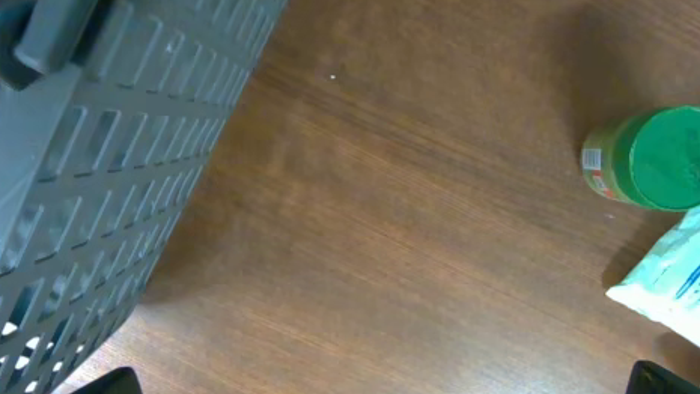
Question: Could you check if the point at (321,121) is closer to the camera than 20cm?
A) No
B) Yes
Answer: A

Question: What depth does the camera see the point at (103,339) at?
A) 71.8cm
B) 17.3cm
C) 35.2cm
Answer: C

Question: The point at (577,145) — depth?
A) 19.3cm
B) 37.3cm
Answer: B

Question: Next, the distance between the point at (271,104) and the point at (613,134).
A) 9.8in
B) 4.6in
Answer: A

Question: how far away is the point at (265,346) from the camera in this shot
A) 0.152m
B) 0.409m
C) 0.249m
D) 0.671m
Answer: B

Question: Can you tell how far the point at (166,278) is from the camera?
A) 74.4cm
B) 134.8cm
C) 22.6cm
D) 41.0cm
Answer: D

